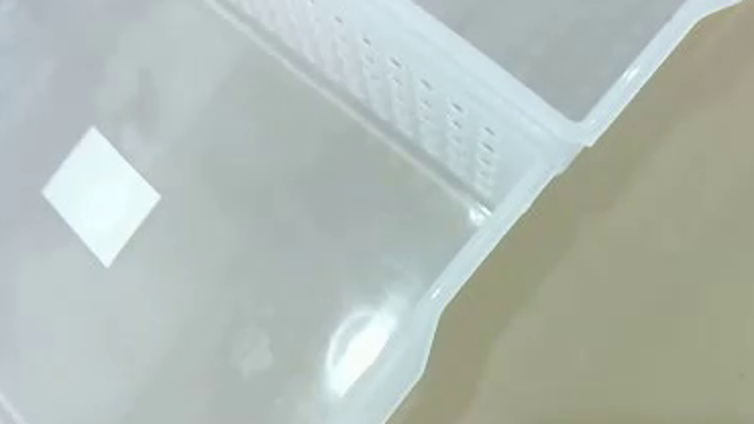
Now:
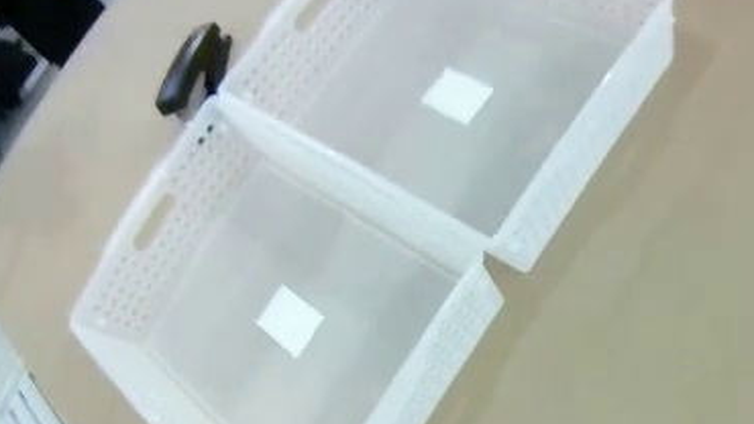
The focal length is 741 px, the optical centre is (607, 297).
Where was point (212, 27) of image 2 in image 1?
out of view
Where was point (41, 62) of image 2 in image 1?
out of view
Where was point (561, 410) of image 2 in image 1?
out of view
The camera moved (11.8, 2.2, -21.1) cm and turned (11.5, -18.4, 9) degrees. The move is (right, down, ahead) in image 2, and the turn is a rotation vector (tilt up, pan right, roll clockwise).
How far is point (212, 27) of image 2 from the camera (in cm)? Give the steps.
Same point in image 1: out of view, so can't triangulate
Depth by eye ≈ 59.6 cm
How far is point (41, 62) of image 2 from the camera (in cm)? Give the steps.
Same point in image 1: out of view, so can't triangulate
Depth by eye ≈ 223.3 cm
